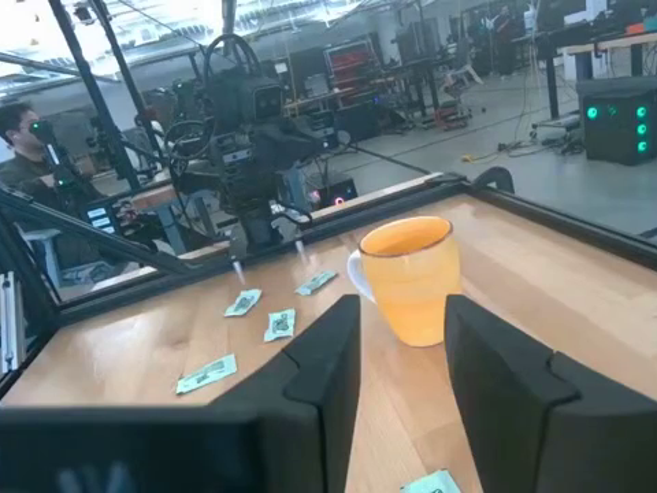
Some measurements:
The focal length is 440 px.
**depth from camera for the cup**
Roughly 37.6 cm

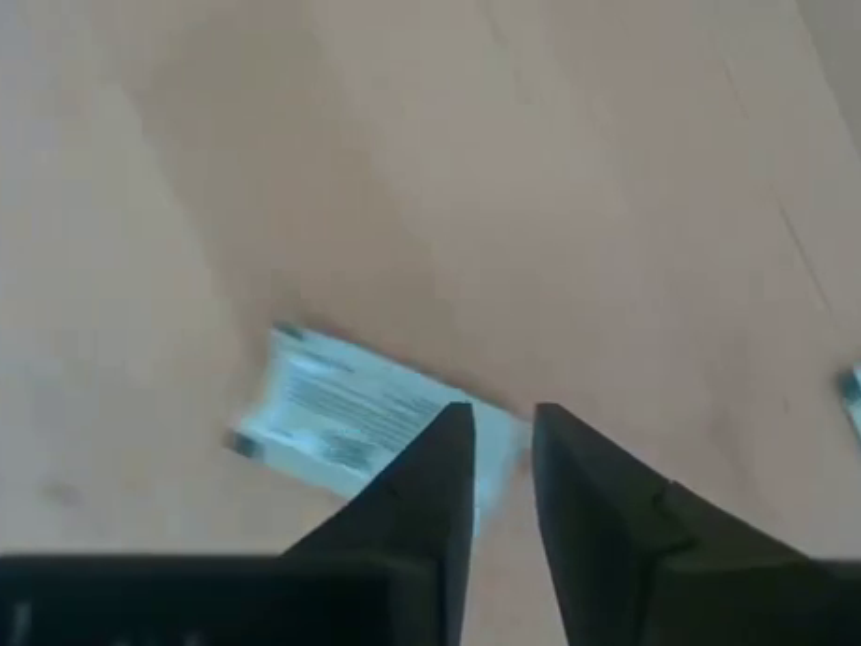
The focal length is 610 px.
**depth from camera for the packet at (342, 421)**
Roughly 13.8 cm

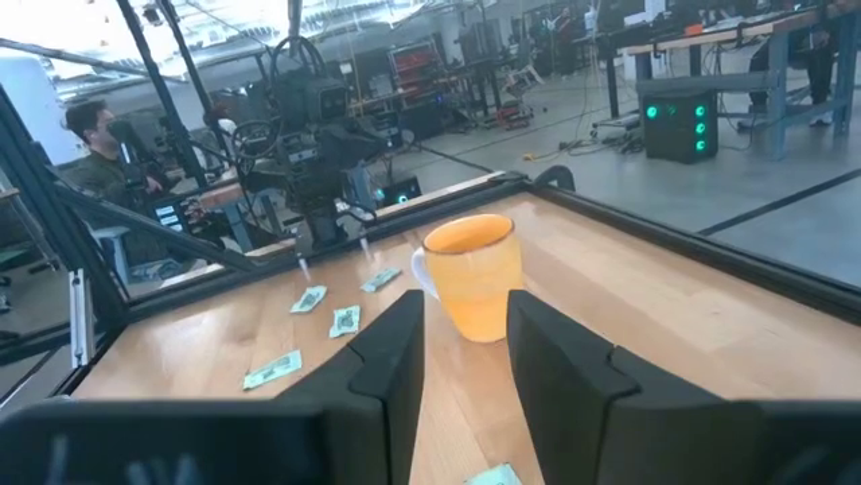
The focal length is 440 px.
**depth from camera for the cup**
Roughly 37.5 cm

